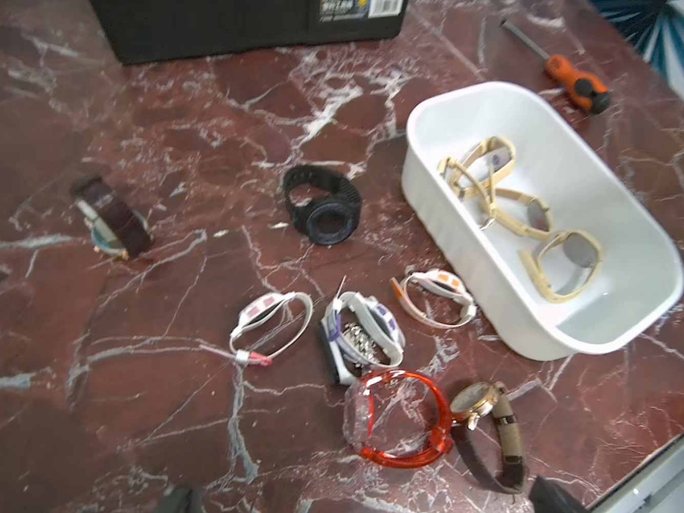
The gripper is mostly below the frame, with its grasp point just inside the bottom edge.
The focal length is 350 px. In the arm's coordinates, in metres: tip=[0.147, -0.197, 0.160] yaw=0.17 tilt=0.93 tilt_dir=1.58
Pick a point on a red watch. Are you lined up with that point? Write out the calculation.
Red watch: pixel (360, 397)
Where the gripper would land if lowered vertically: (316, 486)
Error right in the image ≈ 0.022 m
Error up in the image ≈ 0.049 m
Image right, in the arm's axes = (cos(yaw), sin(yaw)) = (cos(0.17), sin(0.17)) = (0.986, 0.169)
Image up, in the arm's axes = (-sin(yaw), cos(yaw)) = (-0.169, 0.986)
Move = error right × image right + error up × image up = 0.022 × (0.986, 0.169) + 0.049 × (-0.169, 0.986) = (0.013, 0.052) m
Target = tip + move = (0.147, -0.197) + (0.013, 0.052) = (0.160, -0.145) m
Distance to move = √(0.013² + 0.052²) = 0.054 m
Lined up (within 0.02 m)? 0.054 ≥ 0.02, so no
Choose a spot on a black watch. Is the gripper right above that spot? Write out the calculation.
Black watch: pixel (325, 219)
Where the gripper would land if lowered vertically: (316, 486)
Error right in the image ≈ -0.007 m, after correcting for the viewing angle (in raw pixels, the point is right of the landing spot)
Error up in the image ≈ 0.185 m
Image right, in the arm's axes = (cos(yaw), sin(yaw)) = (cos(0.17), sin(0.17)) = (0.986, 0.169)
Image up, in the arm's axes = (-sin(yaw), cos(yaw)) = (-0.169, 0.986)
Move = error right × image right + error up × image up = -0.007 × (0.986, 0.169) + 0.185 × (-0.169, 0.986) = (-0.038, 0.181) m
Target = tip + move = (0.147, -0.197) + (-0.038, 0.181) = (0.109, -0.016) m
Distance to move = √((-0.038)² + 0.181²) = 0.185 m
Lined up (within 0.02 m)? 0.185 ≥ 0.02, so no
